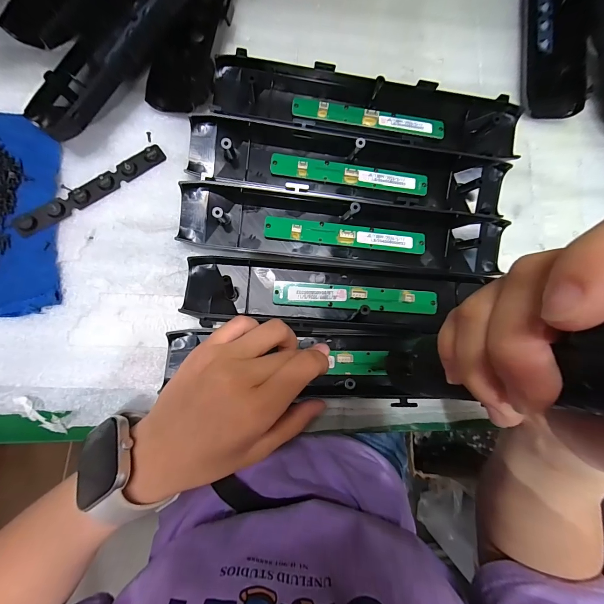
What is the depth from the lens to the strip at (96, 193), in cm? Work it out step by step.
Edge pixels: (16, 231), (163, 152)
Actual size across the view ≈ 13.6 cm
Apparent size = √((163 − 16)² + (231 − 152)²) = 167 px
Focal length ≈ 310 px
Depth = focal length × actual size / apparent size = 310 × 13.6 / 167 = 25.2 cm
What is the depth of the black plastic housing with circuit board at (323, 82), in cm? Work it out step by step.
Edge pixels: (214, 78), (516, 127)
Actual size across the view ≈ 27.0 cm
Apparent size = √((516 − 214)² + (127 − 78)²) = 306 px
Depth = focal length × actual size / apparent size = 310 × 27.0 / 306 = 27.4 cm
